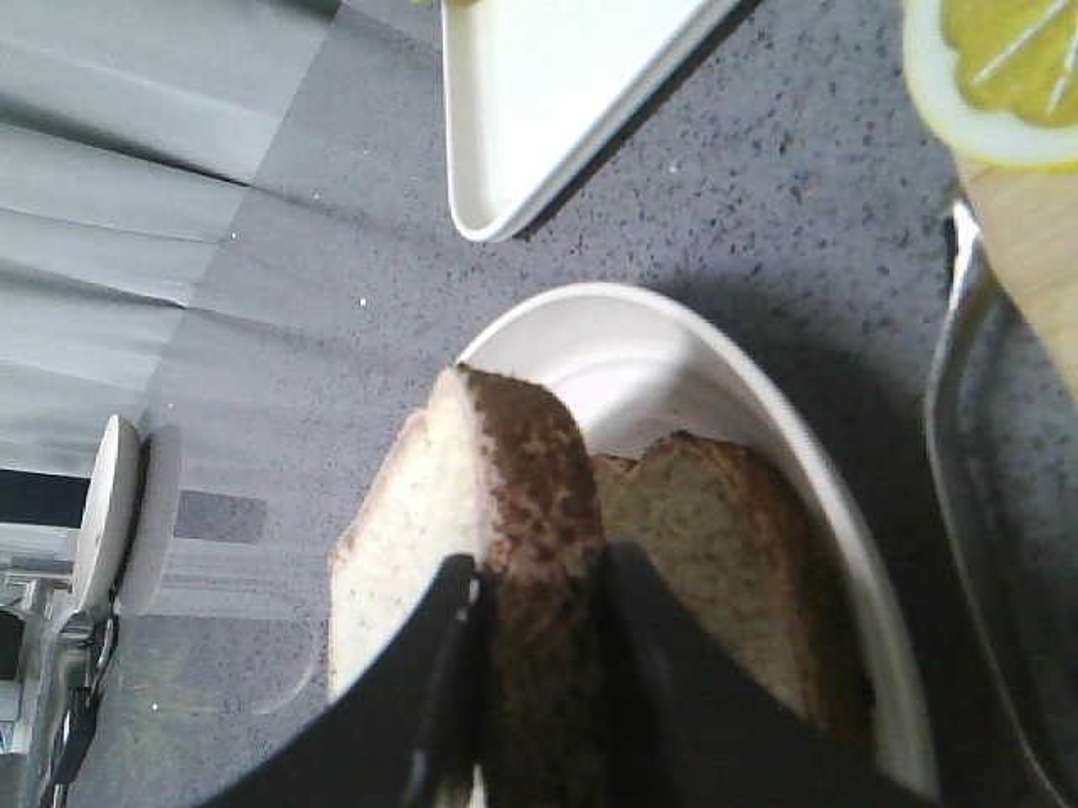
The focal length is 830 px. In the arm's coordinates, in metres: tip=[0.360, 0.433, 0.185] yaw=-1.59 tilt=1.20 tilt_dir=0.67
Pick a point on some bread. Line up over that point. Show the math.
Bread: pixel (720, 522)
Spot straight below the gripper: (776, 633)
Offset right in the image ≈ -0.008 m
Offset up in the image ≈ 0.020 m
Image right, in the arm's axes = (cos(yaw), sin(yaw)) = (cos(-1.59), sin(-1.59)) = (-0.019, -1.000)
Image up, in the arm's axes = (-sin(yaw), cos(yaw)) = (1.000, -0.019)
Move = offset right · image right + offset up · image up = -0.008 · (-0.019, -1.000) + 0.020 · (1.000, -0.019) = (0.020, 0.008) m
Target = tip + move = (0.360, 0.433) + (0.020, 0.008) = (0.380, 0.441) m
Distance to move = √(0.020² + 0.008²) = 0.022 m
Already lined up (within 0.02 m)? 0.022 ≥ 0.02, so no
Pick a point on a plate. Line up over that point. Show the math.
Plate: pixel (642, 369)
Spot straight below the gripper: (776, 633)
Offset right in the image ≈ -0.035 m
Offset up in the image ≈ 0.064 m
Image right, in the arm's axes = (cos(yaw), sin(yaw)) = (cos(-1.59), sin(-1.59)) = (-0.019, -1.000)
Image up, in the arm's axes = (-sin(yaw), cos(yaw)) = (1.000, -0.019)
Move = offset right · image right + offset up · image up = -0.035 · (-0.019, -1.000) + 0.064 · (1.000, -0.019) = (0.065, 0.034) m
Target = tip + move = (0.360, 0.433) + (0.065, 0.034) = (0.425, 0.467) m
Distance to move = √(0.065² + 0.034²) = 0.073 m
Already lined up (within 0.02 m)? 0.073 ≥ 0.02, so no
